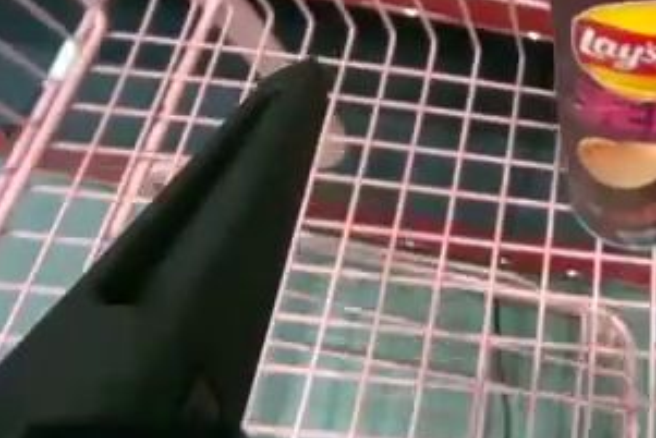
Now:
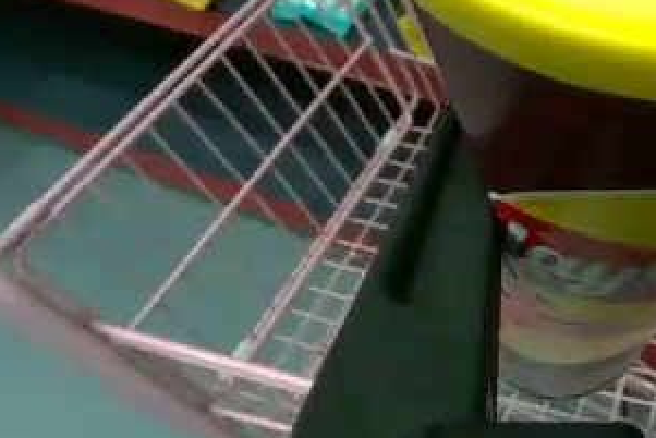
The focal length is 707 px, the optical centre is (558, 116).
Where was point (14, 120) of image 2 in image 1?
out of view
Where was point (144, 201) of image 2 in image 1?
out of view
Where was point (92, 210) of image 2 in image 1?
out of view
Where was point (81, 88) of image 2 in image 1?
out of view
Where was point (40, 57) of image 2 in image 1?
out of view
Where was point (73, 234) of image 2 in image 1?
out of view
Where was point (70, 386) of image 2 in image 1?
out of view
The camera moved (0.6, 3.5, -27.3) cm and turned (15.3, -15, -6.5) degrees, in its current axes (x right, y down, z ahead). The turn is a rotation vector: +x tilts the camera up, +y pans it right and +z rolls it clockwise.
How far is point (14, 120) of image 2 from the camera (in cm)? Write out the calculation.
Match in image 1: out of view, so can't triangulate
Depth ~ 160.0 cm
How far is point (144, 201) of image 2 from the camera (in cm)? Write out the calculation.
Match in image 1: out of view, so can't triangulate
Depth ~ 142.1 cm
